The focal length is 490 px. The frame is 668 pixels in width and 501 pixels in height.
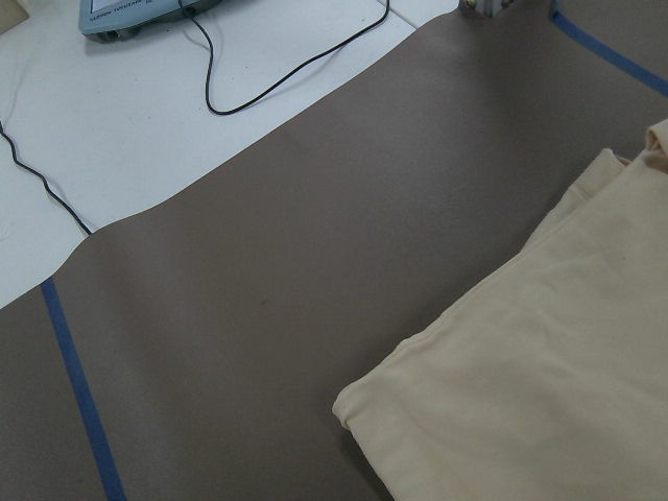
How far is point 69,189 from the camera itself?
53.7cm

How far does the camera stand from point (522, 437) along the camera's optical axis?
227 millimetres

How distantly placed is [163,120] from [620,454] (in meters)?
0.528

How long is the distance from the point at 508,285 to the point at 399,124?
13.9 cm

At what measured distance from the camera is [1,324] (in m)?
0.331

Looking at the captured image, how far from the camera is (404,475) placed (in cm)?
23.1

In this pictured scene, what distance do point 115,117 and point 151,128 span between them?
2.40 inches

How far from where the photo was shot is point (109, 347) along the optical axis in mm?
304

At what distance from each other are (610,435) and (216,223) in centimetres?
25.5

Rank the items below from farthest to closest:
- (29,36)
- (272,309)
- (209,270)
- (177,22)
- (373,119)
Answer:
(29,36) → (177,22) → (373,119) → (209,270) → (272,309)

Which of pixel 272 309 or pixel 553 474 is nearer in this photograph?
pixel 553 474

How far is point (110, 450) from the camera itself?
0.890ft

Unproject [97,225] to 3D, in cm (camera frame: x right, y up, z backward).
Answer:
(-24.5, 2.8, -50.3)

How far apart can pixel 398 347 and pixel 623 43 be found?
0.258m

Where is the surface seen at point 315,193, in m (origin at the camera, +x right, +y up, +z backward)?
(-0.013, 0.040, -0.324)

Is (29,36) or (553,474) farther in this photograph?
(29,36)

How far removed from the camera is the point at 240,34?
59.7cm

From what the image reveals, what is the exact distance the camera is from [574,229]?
0.266 meters

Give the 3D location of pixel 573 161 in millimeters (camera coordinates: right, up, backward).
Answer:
(144, 55, -292)

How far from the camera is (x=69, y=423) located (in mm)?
284

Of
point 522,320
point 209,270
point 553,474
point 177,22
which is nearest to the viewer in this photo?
point 553,474

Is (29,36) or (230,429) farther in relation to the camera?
(29,36)

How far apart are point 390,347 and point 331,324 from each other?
0.037m
